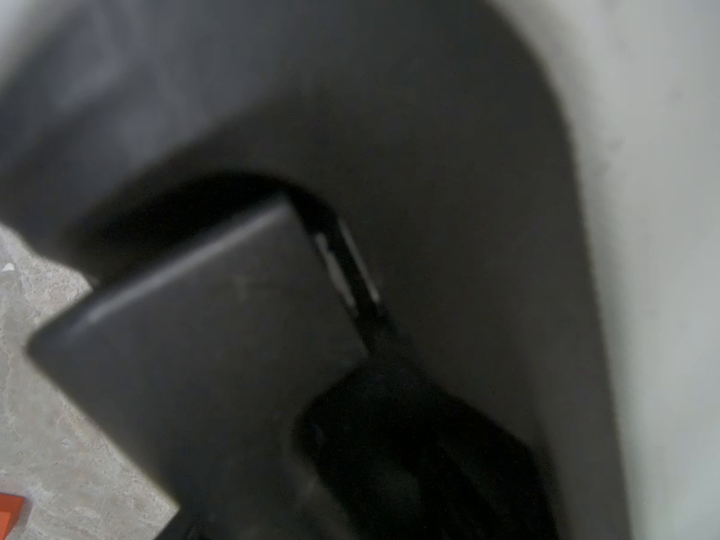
Query: How far does point <371, 518> lie from the point of view of this shot?
Result: Roughly 7.3 centimeters from the viewpoint.
Query: Pick the farther one: point <65, 294> or point <116, 500>.
Result: That's point <116, 500>.
Query: If you stretched a string from point <371, 518> straight to point <65, 294>, how long would it be?
Result: 24.9 centimeters or so.
